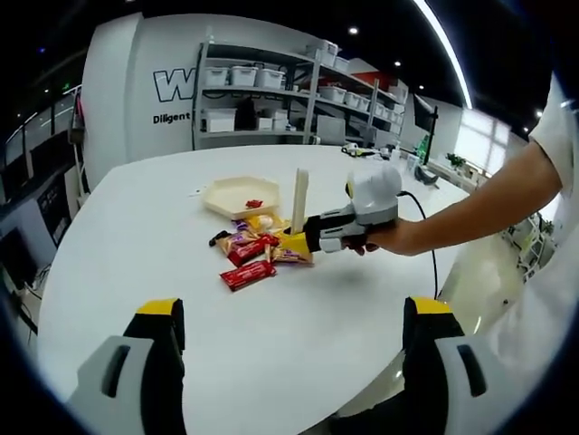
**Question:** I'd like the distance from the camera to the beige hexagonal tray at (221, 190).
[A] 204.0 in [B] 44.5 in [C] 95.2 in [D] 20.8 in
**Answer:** [D]

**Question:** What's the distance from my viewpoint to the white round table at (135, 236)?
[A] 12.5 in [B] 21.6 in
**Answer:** [A]

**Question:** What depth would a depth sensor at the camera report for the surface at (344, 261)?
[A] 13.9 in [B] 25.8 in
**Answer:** [A]

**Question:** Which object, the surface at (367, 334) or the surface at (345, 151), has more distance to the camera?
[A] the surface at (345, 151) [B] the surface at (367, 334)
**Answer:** [A]

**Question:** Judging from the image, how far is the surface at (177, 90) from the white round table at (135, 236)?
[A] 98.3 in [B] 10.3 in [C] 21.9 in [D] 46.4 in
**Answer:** [A]

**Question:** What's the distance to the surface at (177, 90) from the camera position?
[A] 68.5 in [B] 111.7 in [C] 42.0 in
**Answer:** [A]

